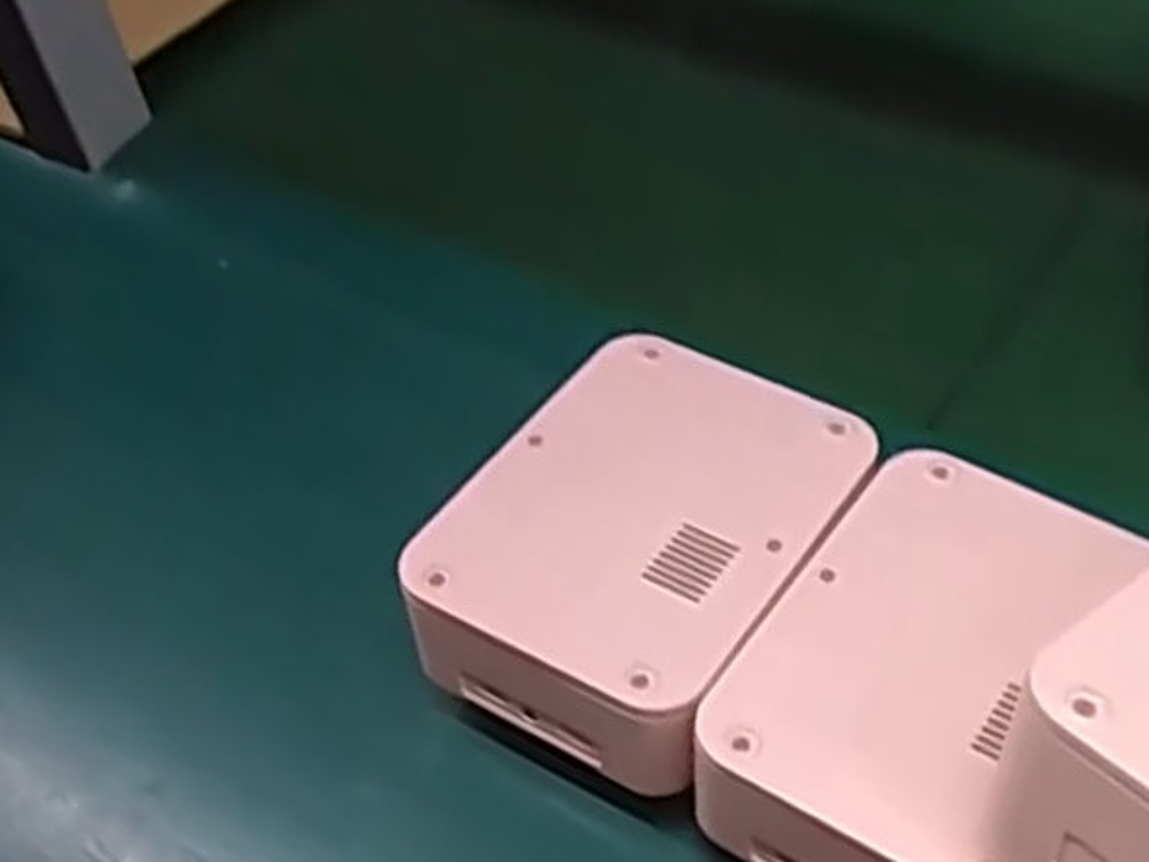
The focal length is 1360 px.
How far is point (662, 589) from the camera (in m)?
0.39
